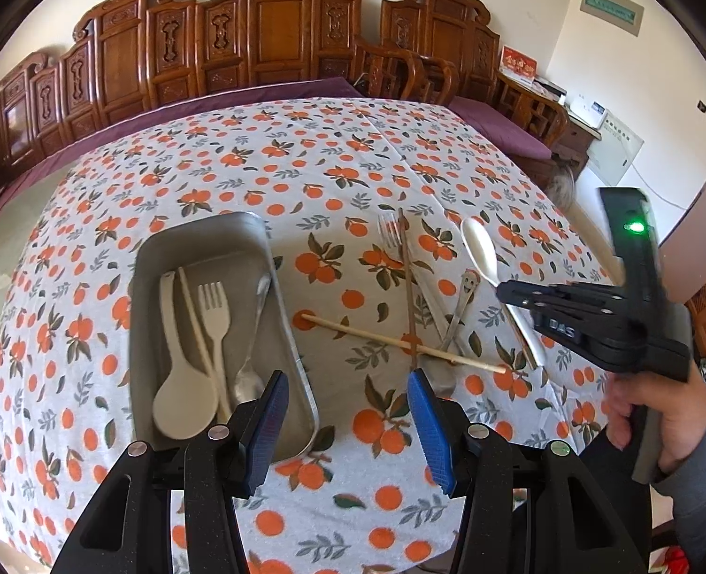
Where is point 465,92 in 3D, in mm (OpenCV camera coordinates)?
(605, -1054, 1211)

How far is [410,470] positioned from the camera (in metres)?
0.185

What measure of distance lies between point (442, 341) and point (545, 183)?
1.326 meters

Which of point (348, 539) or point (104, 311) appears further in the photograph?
point (104, 311)

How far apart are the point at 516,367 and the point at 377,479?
171 millimetres

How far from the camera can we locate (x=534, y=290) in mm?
205

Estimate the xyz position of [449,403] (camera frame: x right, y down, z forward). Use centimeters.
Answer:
(3.5, 4.1, 9.3)

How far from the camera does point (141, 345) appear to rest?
173mm

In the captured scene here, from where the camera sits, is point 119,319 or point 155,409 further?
point 119,319

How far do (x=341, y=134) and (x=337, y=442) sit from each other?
478mm

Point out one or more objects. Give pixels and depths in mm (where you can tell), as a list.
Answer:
- white spoon (181,393): 178 mm
- white fork (216,314): 226 mm
- smiley handle (463,299): 282 mm
- grey metal tray (280,314)

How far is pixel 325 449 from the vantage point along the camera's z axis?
18.8cm

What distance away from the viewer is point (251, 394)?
197mm

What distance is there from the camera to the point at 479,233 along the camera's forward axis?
0.859ft

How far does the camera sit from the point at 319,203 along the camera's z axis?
342mm

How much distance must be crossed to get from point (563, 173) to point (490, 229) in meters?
1.562

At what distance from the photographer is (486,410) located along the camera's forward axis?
21.7 centimetres

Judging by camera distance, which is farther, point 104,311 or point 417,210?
point 417,210
